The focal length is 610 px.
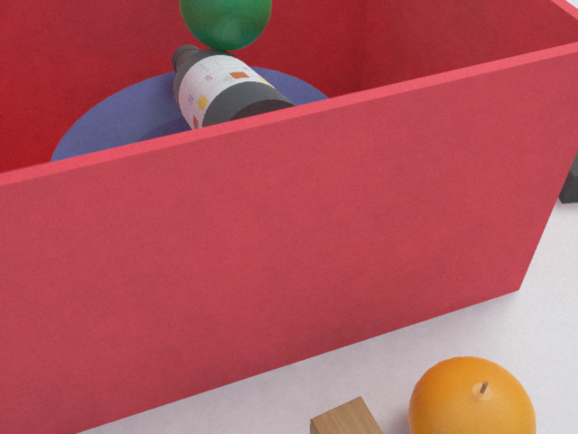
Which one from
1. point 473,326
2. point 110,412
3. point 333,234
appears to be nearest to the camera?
point 333,234

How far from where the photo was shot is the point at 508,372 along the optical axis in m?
0.365

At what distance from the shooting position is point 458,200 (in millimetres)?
371

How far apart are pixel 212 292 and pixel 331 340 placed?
0.122m

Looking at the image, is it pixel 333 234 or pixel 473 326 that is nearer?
pixel 333 234

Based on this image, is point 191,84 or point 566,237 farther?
point 566,237

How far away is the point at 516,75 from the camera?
31.3 centimetres

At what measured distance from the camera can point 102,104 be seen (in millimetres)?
526

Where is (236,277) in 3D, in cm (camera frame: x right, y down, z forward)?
(-3.1, 3.5, 35.0)

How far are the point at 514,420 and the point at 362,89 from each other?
0.413m

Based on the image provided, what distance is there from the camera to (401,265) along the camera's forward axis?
399mm

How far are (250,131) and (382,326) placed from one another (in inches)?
8.83

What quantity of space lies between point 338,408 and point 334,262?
3.60 inches

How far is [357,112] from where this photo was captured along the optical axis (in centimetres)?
29.3

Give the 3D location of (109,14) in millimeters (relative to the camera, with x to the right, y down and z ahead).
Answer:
(-153, -173, 518)

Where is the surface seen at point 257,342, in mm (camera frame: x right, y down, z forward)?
(-21, 84, 405)

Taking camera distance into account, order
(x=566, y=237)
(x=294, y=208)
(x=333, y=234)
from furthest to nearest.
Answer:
(x=566, y=237) > (x=333, y=234) > (x=294, y=208)

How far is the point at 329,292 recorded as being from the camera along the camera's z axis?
39.3 cm

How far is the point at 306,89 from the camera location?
518 mm

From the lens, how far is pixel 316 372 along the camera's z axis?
1.429ft

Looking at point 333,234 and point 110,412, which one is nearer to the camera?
point 333,234

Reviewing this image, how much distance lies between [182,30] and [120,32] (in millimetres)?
55

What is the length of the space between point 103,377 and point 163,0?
32.4cm
